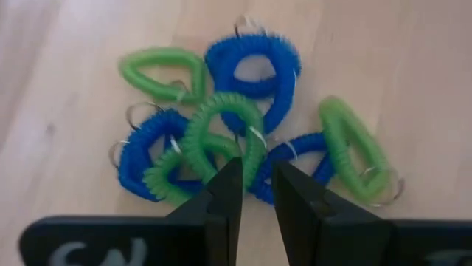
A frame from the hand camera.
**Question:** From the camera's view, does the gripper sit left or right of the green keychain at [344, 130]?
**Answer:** left

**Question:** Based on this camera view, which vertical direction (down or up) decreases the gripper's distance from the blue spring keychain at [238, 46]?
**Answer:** up

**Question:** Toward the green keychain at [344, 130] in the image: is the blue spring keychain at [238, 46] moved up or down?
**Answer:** down

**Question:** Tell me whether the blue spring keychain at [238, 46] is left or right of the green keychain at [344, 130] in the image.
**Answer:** left

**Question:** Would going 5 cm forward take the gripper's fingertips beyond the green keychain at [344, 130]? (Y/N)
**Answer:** Y

